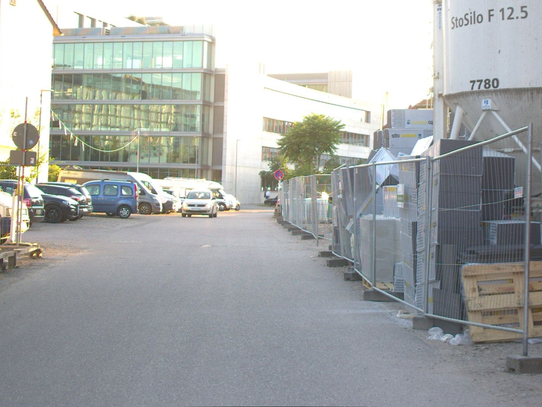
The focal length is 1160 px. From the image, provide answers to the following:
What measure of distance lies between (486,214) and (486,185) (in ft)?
1.04

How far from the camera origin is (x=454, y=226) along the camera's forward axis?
1276 centimetres

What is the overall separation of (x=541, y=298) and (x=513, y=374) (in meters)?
1.43

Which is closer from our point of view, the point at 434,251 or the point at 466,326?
the point at 466,326

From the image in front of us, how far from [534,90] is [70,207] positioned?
32.7m

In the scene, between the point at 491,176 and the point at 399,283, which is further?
the point at 399,283

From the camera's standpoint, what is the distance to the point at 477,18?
14458mm

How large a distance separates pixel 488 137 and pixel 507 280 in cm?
342

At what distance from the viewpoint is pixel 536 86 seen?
45.6 feet

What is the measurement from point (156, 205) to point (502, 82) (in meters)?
56.7

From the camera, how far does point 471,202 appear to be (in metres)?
12.8

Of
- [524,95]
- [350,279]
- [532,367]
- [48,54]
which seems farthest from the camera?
[48,54]

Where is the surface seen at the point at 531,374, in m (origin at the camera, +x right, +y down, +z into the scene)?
(2.41, 1.57, 10.74)

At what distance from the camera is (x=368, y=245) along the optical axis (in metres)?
19.7

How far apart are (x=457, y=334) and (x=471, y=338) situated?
0.49m

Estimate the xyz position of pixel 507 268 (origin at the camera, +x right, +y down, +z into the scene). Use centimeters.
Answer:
(244, 67, 1200)

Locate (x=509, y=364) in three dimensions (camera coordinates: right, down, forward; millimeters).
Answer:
(2349, 1569, 11405)

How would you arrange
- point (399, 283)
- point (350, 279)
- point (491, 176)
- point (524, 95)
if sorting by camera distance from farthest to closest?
1. point (350, 279)
2. point (399, 283)
3. point (524, 95)
4. point (491, 176)

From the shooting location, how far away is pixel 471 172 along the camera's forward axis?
41.9ft

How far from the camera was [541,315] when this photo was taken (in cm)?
1171

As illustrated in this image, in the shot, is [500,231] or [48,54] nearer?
[500,231]

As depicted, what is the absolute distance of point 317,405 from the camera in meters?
8.94

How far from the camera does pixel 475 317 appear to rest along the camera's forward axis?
1174 cm
